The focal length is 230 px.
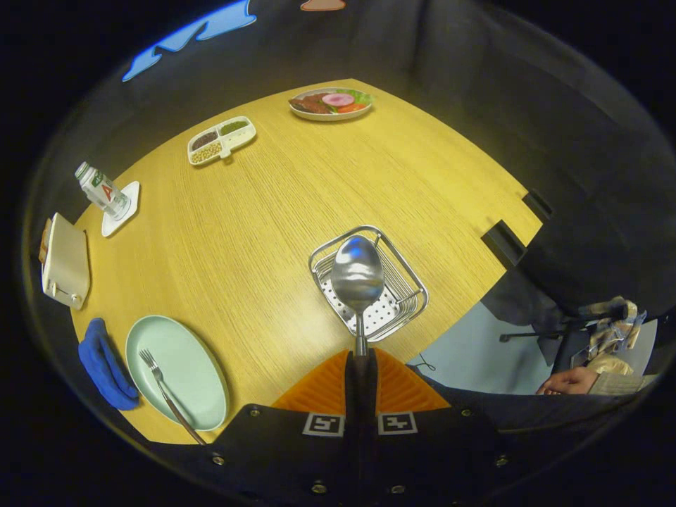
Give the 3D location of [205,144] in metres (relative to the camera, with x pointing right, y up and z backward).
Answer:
(-0.317, 0.286, -0.398)

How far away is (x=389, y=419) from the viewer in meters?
0.061

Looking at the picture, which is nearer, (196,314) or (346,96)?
(196,314)

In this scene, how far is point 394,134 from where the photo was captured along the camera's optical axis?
0.435m

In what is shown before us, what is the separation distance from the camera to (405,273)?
0.291 meters

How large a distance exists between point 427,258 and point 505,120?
455mm

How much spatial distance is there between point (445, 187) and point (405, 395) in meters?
0.400

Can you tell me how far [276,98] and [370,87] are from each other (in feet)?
1.046

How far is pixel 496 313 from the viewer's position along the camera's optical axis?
1146mm

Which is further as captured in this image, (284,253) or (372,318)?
(284,253)

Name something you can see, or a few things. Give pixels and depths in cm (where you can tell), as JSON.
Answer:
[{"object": "divided snack tray", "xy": [221, 140], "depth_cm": 40.3}, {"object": "food plate", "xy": [330, 103], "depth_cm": 43.2}, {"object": "pale green plate", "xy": [190, 366]}, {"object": "bottle", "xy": [100, 190]}, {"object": "steel spoon", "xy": [358, 276], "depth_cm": 16.0}, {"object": "beige box", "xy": [65, 262]}]

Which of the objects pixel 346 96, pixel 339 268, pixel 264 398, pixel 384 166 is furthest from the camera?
pixel 346 96

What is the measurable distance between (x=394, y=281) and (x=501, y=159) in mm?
469

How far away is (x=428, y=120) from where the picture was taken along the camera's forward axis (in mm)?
482

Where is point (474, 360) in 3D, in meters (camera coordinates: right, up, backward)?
(0.793, -0.746, -1.028)

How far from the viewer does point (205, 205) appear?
34.2 cm

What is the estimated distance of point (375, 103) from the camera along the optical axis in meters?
0.504

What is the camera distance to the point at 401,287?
0.280m
